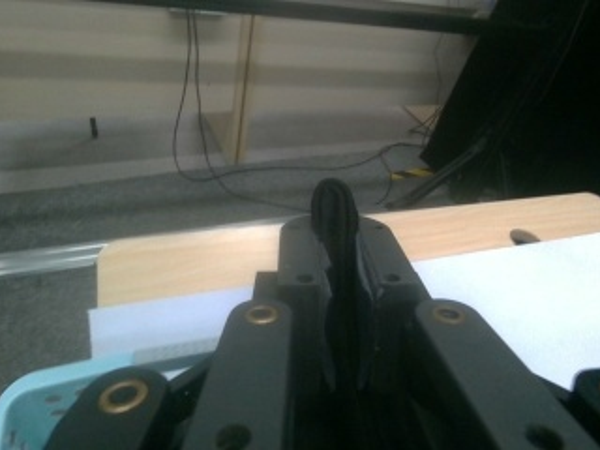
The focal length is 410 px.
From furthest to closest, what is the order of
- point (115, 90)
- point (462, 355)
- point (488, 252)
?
1. point (115, 90)
2. point (488, 252)
3. point (462, 355)

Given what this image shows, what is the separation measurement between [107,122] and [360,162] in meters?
1.096

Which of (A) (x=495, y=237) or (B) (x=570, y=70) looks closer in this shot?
(A) (x=495, y=237)

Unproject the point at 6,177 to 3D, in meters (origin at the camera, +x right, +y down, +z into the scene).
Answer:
(-0.983, -0.160, 1.336)

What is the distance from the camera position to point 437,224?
559 millimetres

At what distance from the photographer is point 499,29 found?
1.191m

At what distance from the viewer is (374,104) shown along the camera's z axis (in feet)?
5.641

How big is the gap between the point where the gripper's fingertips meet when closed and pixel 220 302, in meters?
0.278

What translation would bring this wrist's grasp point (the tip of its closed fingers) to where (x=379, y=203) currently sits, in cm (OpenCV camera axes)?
(31.6, -9.5, 155.2)

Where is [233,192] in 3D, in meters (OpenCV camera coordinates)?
(-0.250, -0.123, 1.523)

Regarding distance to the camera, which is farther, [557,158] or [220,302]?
[557,158]

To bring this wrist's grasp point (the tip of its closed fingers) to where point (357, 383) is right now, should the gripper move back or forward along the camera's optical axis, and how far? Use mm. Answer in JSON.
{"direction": "back", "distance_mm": 28}

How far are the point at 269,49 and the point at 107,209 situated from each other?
759mm

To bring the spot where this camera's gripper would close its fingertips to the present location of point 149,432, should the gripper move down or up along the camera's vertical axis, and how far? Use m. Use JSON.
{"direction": "down", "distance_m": 0.019}

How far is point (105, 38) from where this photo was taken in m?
1.134

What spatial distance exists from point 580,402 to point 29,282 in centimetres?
128.3

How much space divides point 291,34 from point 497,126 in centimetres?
80.7

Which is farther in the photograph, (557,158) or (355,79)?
(355,79)

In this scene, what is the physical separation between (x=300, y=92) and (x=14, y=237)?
106.5 cm

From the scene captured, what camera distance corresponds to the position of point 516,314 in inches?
17.27

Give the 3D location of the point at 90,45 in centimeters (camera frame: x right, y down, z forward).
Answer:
(-59.1, -50.6, 113.3)

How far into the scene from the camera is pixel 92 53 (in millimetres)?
1146

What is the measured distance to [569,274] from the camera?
0.506 meters

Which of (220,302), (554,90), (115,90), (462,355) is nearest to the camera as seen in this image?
(462,355)

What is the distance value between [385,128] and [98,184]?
1.408 meters

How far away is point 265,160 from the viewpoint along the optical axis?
5.606ft

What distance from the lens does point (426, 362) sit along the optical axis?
66 millimetres
